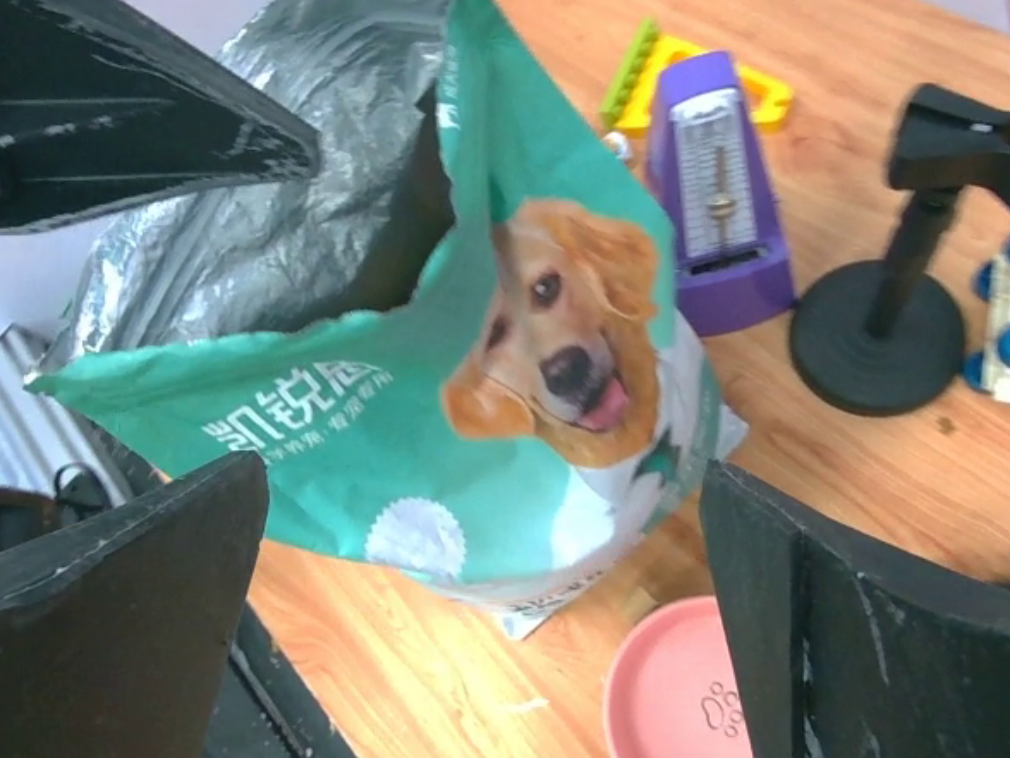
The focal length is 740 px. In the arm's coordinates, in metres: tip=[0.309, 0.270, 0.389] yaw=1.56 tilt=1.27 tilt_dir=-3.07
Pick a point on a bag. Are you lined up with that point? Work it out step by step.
Bag: pixel (483, 425)
Spot straight below the gripper: (651, 608)
Gap right in the picture ≈ -0.043 m
Gap up in the picture ≈ 0.056 m
Picture right, in the arm's axes = (cos(yaw), sin(yaw)) = (cos(1.56), sin(1.56)) = (0.011, 1.000)
Picture up, in the arm's axes = (-sin(yaw), cos(yaw)) = (-1.000, 0.011)
Move = gap right × picture right + gap up × picture up = -0.043 × (0.011, 1.000) + 0.056 × (-1.000, 0.011) = (-0.056, -0.042) m
New position = tip + move = (0.309, 0.270) + (-0.056, -0.042) = (0.253, 0.228) m
Distance to move = √((-0.056)² + (-0.042)²) = 0.070 m
Lined up (within 0.02 m)? 0.070 ≥ 0.02, so no
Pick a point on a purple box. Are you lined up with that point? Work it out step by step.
Purple box: pixel (706, 172)
Spot straight below the gripper: (651, 608)
Gap right in the picture ≈ 0.059 m
Gap up in the picture ≈ 0.224 m
Picture right, in the arm's axes = (cos(yaw), sin(yaw)) = (cos(1.56), sin(1.56)) = (0.011, 1.000)
Picture up, in the arm's axes = (-sin(yaw), cos(yaw)) = (-1.000, 0.011)
Move = gap right × picture right + gap up × picture up = 0.059 × (0.011, 1.000) + 0.224 × (-1.000, 0.011) = (-0.223, 0.061) m
New position = tip + move = (0.309, 0.270) + (-0.223, 0.061) = (0.086, 0.331) m
Distance to move = √((-0.223)² + 0.061²) = 0.231 m
Lined up (within 0.02 m)? 0.231 ≥ 0.02, so no
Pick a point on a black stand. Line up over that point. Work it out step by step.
Black stand: pixel (878, 334)
Spot straight below the gripper: (651, 608)
Gap right in the picture ≈ 0.156 m
Gap up in the picture ≈ 0.166 m
Picture right, in the arm's axes = (cos(yaw), sin(yaw)) = (cos(1.56), sin(1.56)) = (0.011, 1.000)
Picture up, in the arm's axes = (-sin(yaw), cos(yaw)) = (-1.000, 0.011)
Move = gap right × picture right + gap up × picture up = 0.156 × (0.011, 1.000) + 0.166 × (-1.000, 0.011) = (-0.164, 0.158) m
New position = tip + move = (0.309, 0.270) + (-0.164, 0.158) = (0.145, 0.428) m
Distance to move = √((-0.164)² + 0.158²) = 0.228 m
Lined up before moving (within 0.02 m)? 0.228 ≥ 0.02, so no
